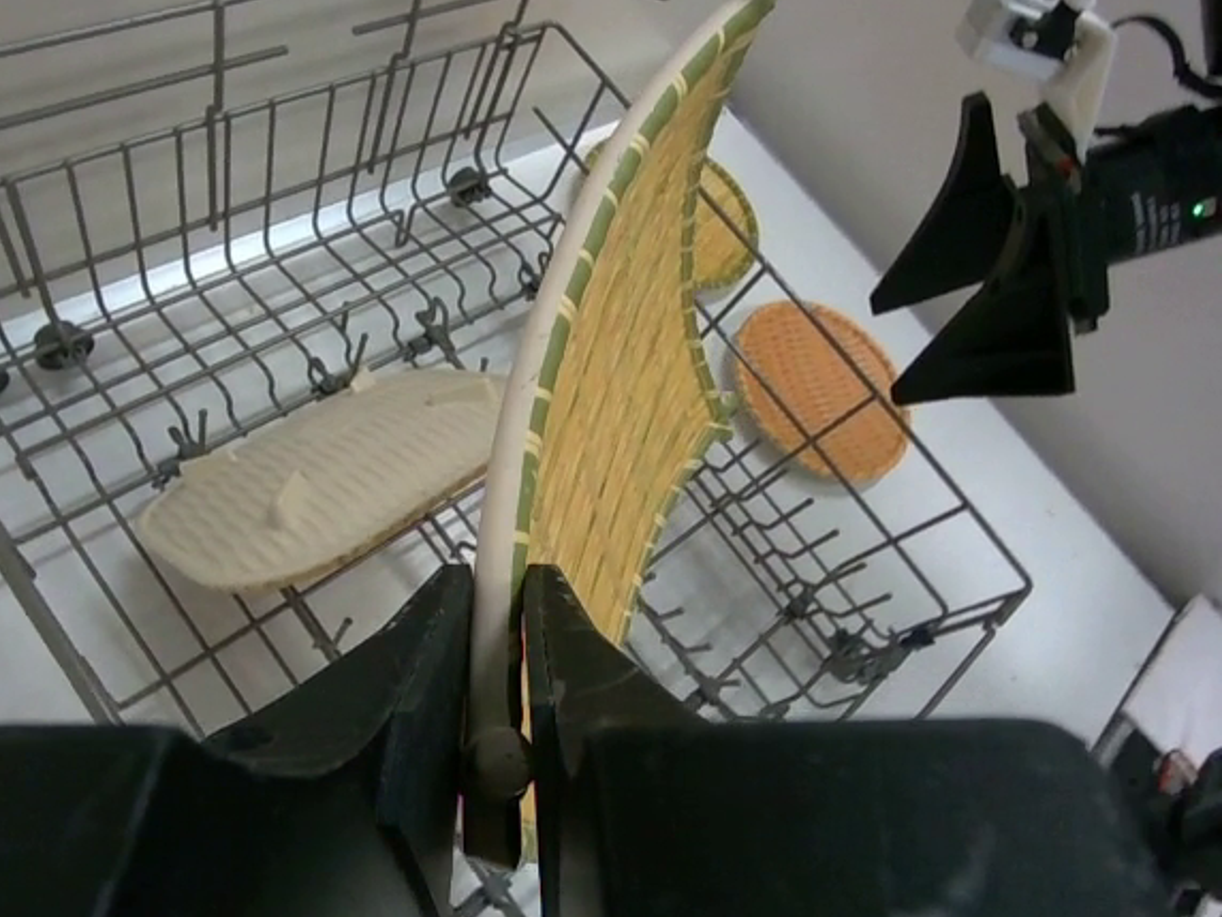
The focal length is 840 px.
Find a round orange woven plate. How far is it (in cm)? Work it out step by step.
Location: (782, 345)
Edges: (750, 317), (896, 464)
Size in pixels = √((896 − 750)² + (464 − 317)²) = 207 px
Real size ≈ 17.8 cm
Distance from the camera = focal length × real size ÷ size in pixels = 840 × 17.8 ÷ 207 = 72.2 cm
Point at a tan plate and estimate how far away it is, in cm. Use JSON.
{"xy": [721, 255], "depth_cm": 75.6}
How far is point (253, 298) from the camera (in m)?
0.557
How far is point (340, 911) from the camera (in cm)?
5.9
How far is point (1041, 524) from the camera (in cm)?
77.9
